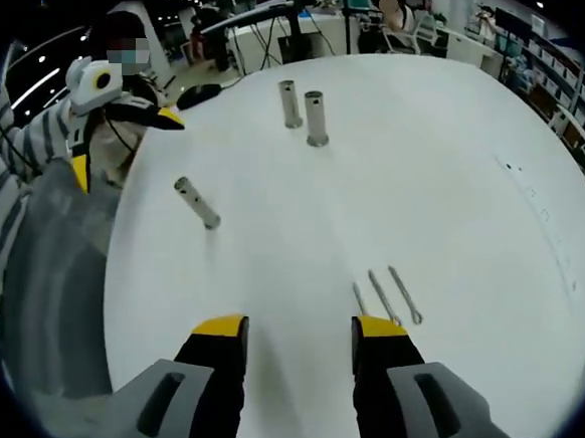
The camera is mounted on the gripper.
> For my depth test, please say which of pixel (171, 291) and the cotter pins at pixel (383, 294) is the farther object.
pixel (171, 291)
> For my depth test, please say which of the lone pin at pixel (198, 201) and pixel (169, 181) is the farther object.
pixel (169, 181)
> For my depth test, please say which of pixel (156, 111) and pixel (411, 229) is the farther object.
pixel (156, 111)
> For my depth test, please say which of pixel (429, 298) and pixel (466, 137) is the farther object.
pixel (466, 137)
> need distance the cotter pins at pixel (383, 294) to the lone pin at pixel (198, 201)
about 0.168 m
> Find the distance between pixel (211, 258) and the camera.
about 0.185 m
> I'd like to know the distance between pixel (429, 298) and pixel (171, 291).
about 0.227 m
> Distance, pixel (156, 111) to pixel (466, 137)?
about 0.449 m
